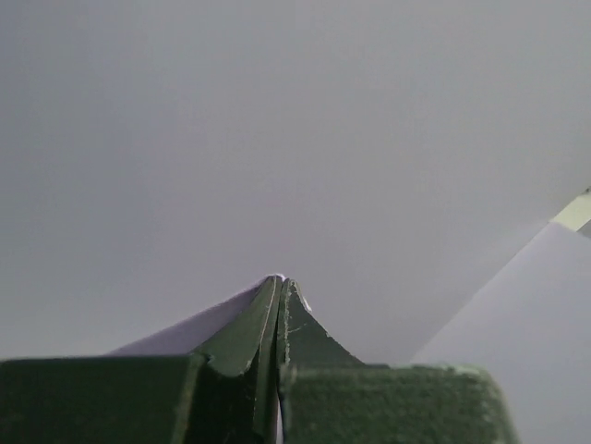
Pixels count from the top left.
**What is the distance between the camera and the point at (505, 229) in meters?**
0.774 m

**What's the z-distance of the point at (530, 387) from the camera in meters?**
0.785 m

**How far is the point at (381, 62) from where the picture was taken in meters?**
0.470 m

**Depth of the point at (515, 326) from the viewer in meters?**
0.835 m

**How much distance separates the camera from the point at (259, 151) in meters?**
0.497 m

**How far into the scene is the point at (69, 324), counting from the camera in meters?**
0.583 m

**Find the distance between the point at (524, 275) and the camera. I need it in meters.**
0.846 m

